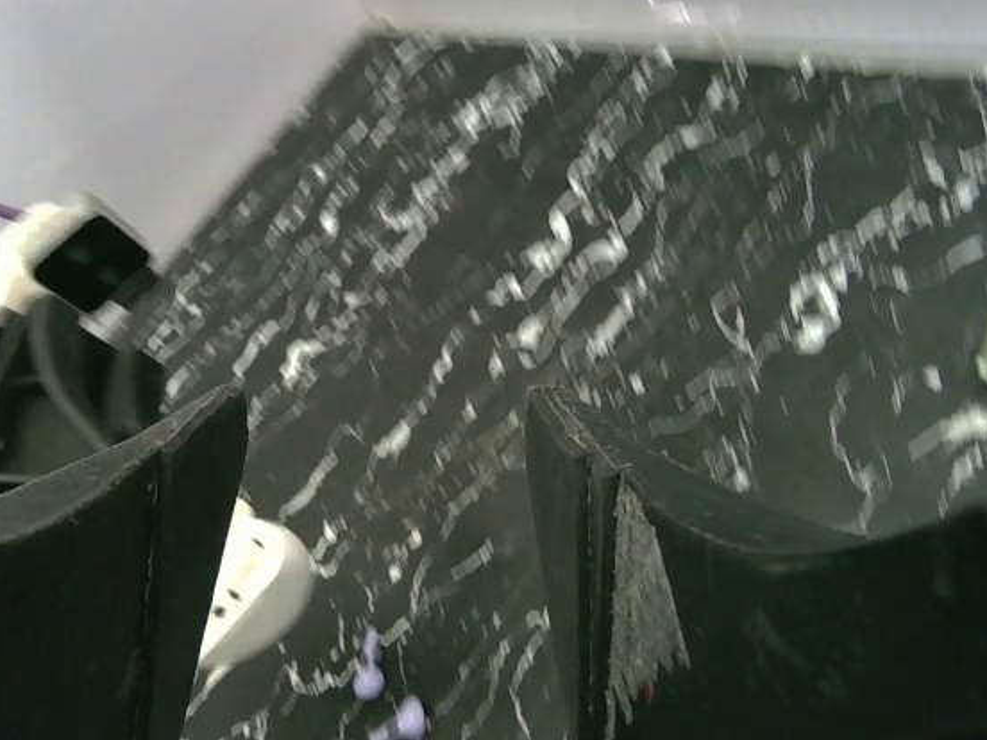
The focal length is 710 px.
What's the lateral misalignment of the white case near x=254, y=592 relative to the jaws? Left: 4.3 cm.
